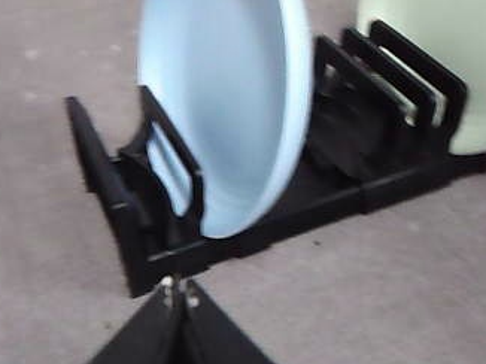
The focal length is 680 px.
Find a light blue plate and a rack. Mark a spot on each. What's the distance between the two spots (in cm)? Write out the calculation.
Light blue plate: pixel (225, 33), depth: about 42.8 cm
Rack: pixel (385, 112), depth: about 43.8 cm
Offset in the image plane: about 11.5 cm
Depth offset = 43.8 - 42.8 = 1.0 cm
Distance = sqrt(offset in the image plane^2 + depth offset^2) = sqrt(11.5^2 + 1.0^2) = 11.5 cm
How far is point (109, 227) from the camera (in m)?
0.46
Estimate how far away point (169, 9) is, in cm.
46.8
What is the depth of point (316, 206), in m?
0.44
